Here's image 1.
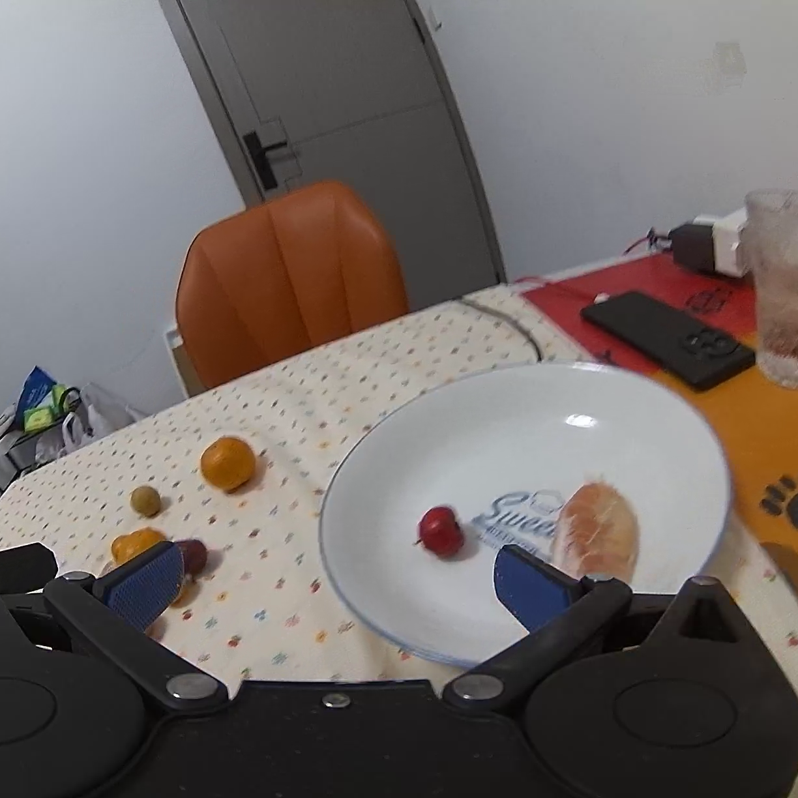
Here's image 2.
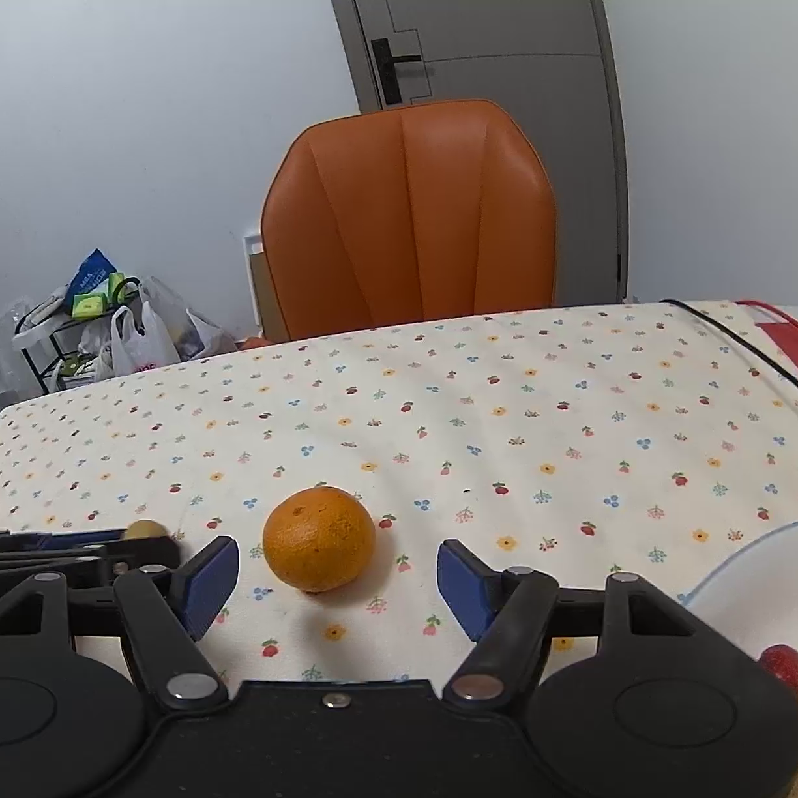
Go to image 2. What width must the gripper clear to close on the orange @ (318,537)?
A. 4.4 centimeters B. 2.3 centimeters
A

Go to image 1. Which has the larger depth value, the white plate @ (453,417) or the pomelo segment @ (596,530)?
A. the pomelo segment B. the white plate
B

